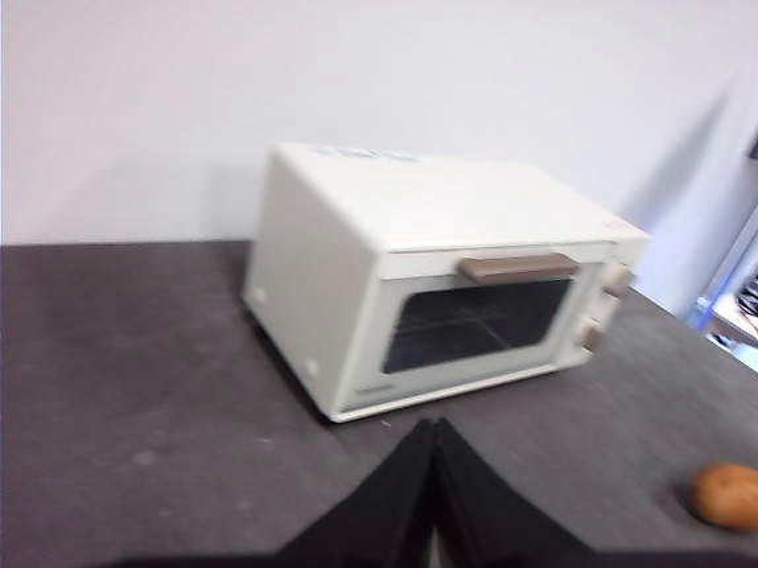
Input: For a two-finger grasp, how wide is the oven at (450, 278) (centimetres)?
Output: The physical width of the oven at (450, 278) comes out to 26.7cm.
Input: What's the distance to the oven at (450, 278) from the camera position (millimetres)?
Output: Along the camera's viewing axis, the oven at (450, 278) is 499mm out.
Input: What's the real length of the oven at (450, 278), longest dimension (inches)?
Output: The overall length of the oven at (450, 278) works out to 16.3in.
